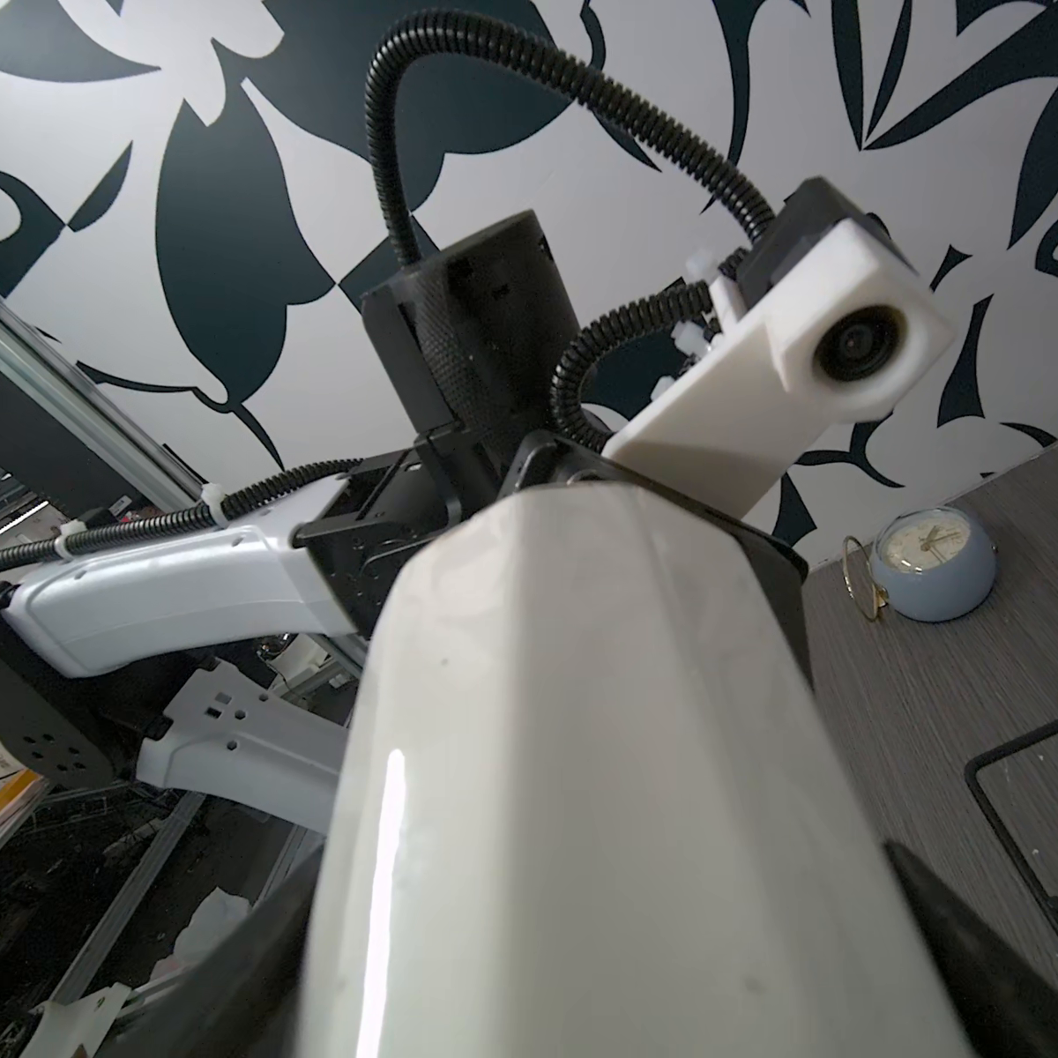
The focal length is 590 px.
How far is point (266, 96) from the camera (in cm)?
46.6
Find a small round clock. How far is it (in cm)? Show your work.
Location: (933, 553)
Endpoints: (909, 514), (931, 622)
Size in pixels = √((931 − 909)² + (622 − 514)²) = 110 px
Physical size ≈ 8.7 cm
Depth = focal length × physical size ÷ size in pixels = 590 × 8.7 ÷ 110 = 46.7 cm
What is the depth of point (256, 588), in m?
0.262
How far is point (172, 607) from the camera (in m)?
0.286
